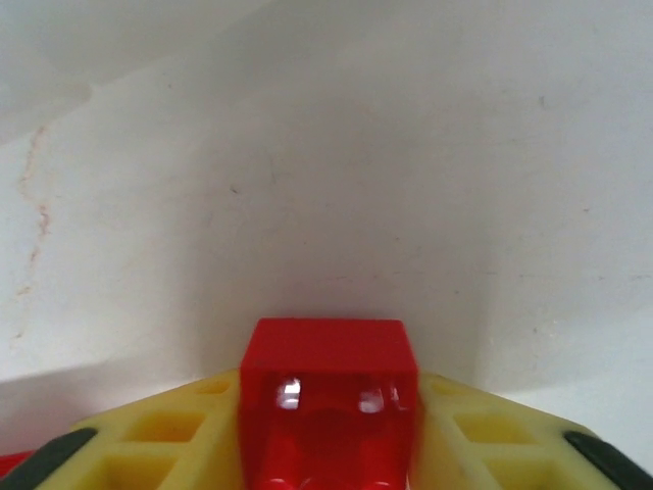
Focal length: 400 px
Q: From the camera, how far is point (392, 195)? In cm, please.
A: Roughly 8.3cm.
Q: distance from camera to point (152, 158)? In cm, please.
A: Roughly 8.2cm.
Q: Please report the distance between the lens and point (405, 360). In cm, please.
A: Roughly 7.6cm.
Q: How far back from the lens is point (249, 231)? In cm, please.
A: Roughly 8.6cm.
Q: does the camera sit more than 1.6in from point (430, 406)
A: Yes.
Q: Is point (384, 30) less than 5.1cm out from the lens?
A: No.
